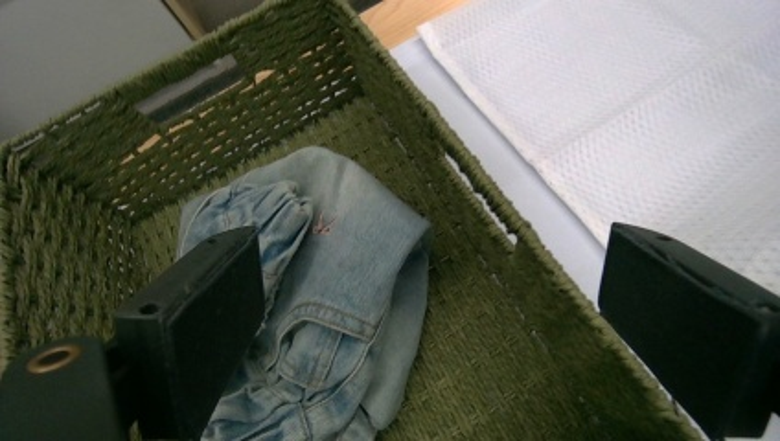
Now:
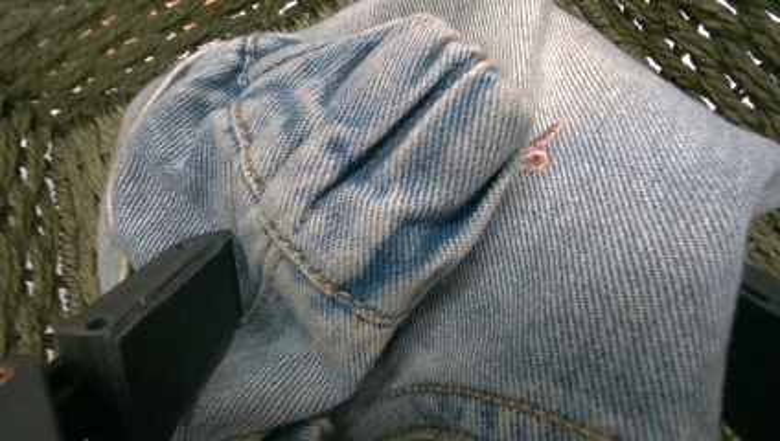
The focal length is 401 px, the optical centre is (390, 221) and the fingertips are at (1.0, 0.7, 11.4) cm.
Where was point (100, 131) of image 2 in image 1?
[155, 220]
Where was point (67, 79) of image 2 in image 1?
[141, 196]
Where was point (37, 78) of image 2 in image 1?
[127, 196]
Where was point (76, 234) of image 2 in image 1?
[147, 276]
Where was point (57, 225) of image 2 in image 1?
[139, 271]
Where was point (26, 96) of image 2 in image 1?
[120, 205]
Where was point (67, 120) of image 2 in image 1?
[137, 216]
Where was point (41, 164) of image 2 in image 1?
[128, 241]
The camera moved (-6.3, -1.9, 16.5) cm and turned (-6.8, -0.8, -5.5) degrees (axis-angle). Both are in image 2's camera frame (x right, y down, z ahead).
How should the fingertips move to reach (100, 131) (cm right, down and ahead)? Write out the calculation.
Same point in image 1: (155, 220)
Lens distortion: small
Without the rotation = (155, 220) rotated by (6.8, 0.8, 5.5) degrees = (163, 150)
Parallax in x = 163 - 100 = 63 px
Pixels from centre = 163 - 390 = -227 px
Depth = (focal length * move right - pixels from centre * move ahead) / parallax = (401 * (-6.3) - (-227) * 16.5) / 63 = (-2526.3 - (-3745.5)) / 63 = 1219.2 / 63 = 19.4 cm
Right of the camera ≈ -14.2 cm
Down from the camera ≈ -4.4 cm
Offset = (right, down, depth) - fingertips = (-14.2, -4.4, 19.4) - (1.0, 0.7, 11.4) = (-15.2, -5.1, 8.0) cm
If I closed now, would that point be between the fingertips? no
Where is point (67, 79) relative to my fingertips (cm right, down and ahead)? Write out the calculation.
Same point in image 1: (141, 196)
Lens distortion: small
Without the rotation = (141, 196) rotated by (6.8, 0.8, 5.5) degrees = (150, 124)
Parallax in x = 150 - 67 = 83 px
Pixels from centre = 150 - 390 = -240 px
Depth = (focal length * move right - pixels from centre * move ahead) / parallax = (401 * (-6.3) - (-240) * 16.5) / 83 = (-2526.3 - (-3960)) / 83 = 1433.7 / 83 = 17.3 cm
Right of the camera = (x - centre x) * depth / focal length = (67 - 390) * 17.3 / 401 = -13.9 cm
Down from the camera = (y - centre y) * depth / focal length = (79 - 221) * 17.3 / 401 = -6.1 cm
Offset = (right, down, depth) - fingertips = (-13.9, -6.1, 17.3) - (1.0, 0.7, 11.4) = (-14.9, -6.8, 5.9) cm
If I closed now, would that point be between the fingertips? no
